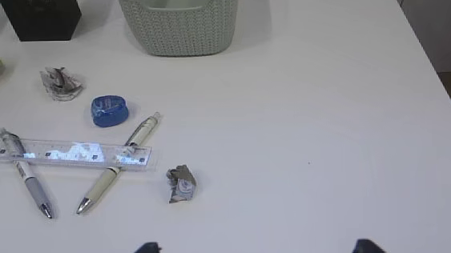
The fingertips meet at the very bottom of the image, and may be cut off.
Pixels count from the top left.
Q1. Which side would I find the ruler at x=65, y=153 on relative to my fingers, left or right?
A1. left

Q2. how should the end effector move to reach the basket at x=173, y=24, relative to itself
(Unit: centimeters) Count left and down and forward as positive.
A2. (+9.2, -3.4, +42.7)

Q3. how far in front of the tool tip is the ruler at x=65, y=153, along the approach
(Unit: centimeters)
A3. 29.2

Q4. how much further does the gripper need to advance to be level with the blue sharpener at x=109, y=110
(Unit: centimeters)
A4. 34.2

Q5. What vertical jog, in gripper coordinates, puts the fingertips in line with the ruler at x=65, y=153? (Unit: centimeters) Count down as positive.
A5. +8.3

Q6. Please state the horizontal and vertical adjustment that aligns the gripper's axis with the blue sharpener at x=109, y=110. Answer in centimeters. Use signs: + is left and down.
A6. (+15.8, +5.2)

